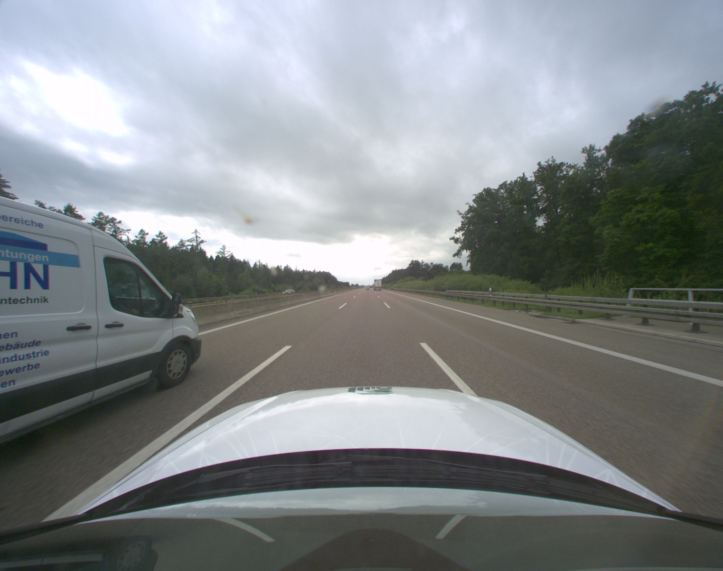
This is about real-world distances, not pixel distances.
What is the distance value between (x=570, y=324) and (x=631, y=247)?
26.7 m

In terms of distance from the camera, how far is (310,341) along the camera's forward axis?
7.54 m

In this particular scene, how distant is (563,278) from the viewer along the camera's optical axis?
130ft

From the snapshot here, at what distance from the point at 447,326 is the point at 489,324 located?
1.66 metres

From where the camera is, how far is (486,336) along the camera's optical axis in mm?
7903

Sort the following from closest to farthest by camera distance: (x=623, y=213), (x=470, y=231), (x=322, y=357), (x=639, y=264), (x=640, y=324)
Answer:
(x=322, y=357) < (x=640, y=324) < (x=623, y=213) < (x=639, y=264) < (x=470, y=231)

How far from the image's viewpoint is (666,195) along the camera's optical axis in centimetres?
2575

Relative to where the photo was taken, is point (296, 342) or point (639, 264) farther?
point (639, 264)

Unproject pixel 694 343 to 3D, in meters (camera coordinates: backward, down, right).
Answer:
(-6.66, 1.45, 8.08)

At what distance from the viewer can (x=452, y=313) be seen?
14514mm

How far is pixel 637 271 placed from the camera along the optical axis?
96.7ft

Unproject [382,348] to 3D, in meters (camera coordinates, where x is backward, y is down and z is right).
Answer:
(-6.68, 1.56, 0.40)

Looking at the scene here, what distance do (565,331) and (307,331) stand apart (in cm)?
843

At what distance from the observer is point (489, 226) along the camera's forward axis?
47.6m

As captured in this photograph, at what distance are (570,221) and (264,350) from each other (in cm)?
4614

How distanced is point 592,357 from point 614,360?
35 cm

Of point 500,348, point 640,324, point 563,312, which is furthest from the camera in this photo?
point 563,312

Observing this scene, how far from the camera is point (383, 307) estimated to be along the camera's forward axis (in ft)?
62.5

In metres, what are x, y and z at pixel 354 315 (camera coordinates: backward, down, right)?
(-14.55, 1.66, -0.67)

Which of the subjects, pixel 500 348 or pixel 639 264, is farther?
pixel 639 264

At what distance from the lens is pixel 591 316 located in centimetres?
1088

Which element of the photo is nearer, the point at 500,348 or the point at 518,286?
the point at 500,348

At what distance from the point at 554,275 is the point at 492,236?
13.2 meters
